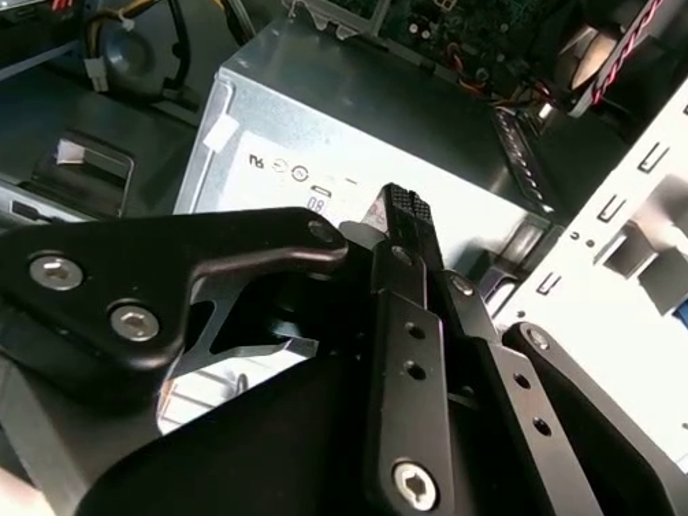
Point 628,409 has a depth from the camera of 48.1cm.
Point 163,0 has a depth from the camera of 32.1cm.
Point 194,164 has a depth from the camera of 21.2cm.
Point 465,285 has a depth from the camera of 12.8cm.
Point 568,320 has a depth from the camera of 43.3cm.
